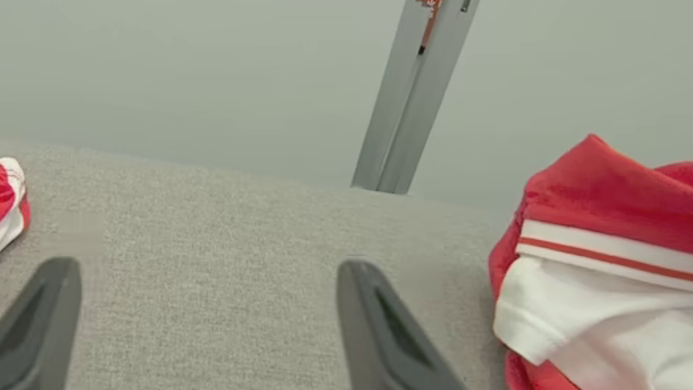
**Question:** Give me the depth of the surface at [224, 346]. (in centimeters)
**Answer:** It's about 28.9 centimeters away.

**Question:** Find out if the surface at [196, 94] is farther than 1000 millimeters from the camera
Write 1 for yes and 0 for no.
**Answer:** 0

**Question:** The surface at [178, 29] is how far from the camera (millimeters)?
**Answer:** I'd say 719 millimeters.

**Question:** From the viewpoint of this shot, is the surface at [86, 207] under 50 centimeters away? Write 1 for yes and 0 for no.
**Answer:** 1

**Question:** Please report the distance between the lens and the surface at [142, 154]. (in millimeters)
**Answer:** 771 millimeters from the camera.

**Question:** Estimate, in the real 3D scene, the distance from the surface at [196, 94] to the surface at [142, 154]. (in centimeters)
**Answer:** I'd say 10.1 centimeters.

